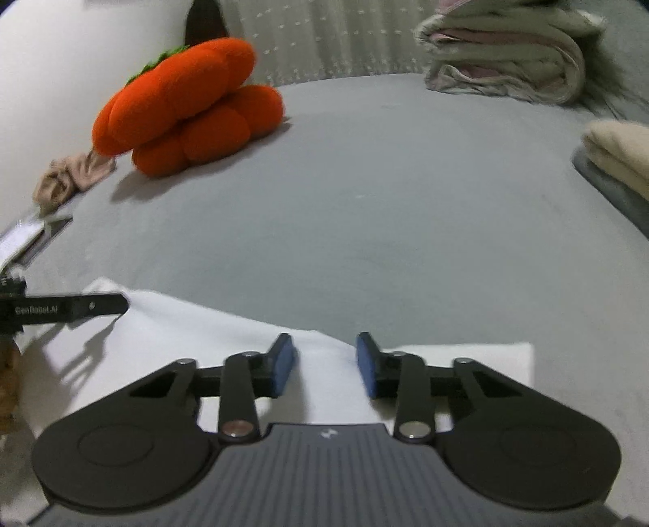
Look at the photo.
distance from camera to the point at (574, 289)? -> 6.3 inches
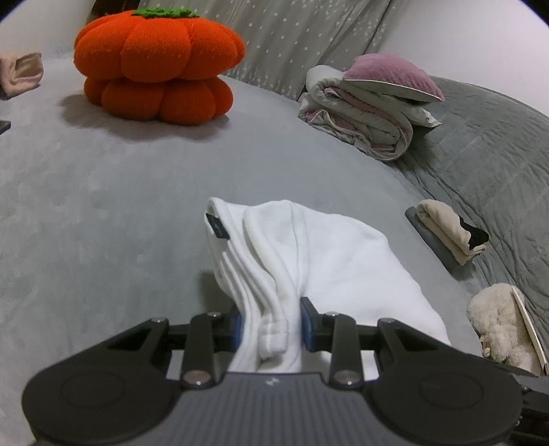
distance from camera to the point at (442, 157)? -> 32.5 inches
